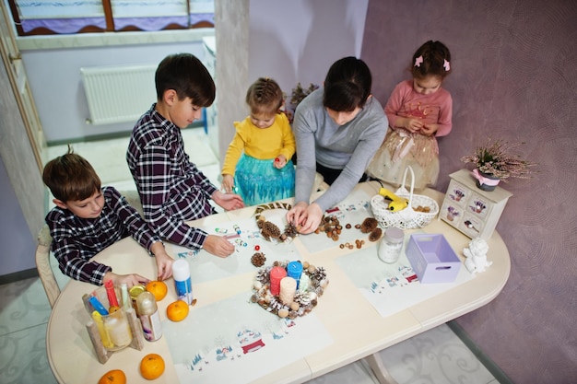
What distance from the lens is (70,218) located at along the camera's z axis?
1355mm

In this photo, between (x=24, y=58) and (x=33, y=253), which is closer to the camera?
(x=33, y=253)

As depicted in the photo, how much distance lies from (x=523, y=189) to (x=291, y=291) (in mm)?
1043

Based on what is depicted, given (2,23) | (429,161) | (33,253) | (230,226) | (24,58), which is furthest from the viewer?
(24,58)

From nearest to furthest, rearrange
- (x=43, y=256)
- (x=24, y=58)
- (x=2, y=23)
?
(x=43, y=256) < (x=2, y=23) < (x=24, y=58)

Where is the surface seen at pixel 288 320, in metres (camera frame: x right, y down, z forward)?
(0.00, 0.38, 1.17)

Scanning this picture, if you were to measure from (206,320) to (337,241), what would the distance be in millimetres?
576

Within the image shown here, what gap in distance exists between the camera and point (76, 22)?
3275mm

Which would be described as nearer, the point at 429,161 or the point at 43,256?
the point at 43,256

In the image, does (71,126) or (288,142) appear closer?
(288,142)

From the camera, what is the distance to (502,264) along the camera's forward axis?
1.46 m

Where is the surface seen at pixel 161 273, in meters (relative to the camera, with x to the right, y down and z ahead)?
(-0.41, 0.26, 1.27)

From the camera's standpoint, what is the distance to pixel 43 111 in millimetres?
3391

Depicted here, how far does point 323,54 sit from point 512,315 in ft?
5.56

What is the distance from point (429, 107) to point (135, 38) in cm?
272

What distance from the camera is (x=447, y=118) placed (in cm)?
173

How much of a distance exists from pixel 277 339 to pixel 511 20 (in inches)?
56.3

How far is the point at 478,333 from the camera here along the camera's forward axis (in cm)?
192

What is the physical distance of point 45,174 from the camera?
1.26 metres

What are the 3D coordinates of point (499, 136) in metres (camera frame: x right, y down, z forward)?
(0.87, -0.23, 1.64)

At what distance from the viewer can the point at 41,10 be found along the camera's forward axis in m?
3.17

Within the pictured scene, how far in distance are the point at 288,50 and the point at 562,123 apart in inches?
55.4

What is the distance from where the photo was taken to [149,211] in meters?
1.38
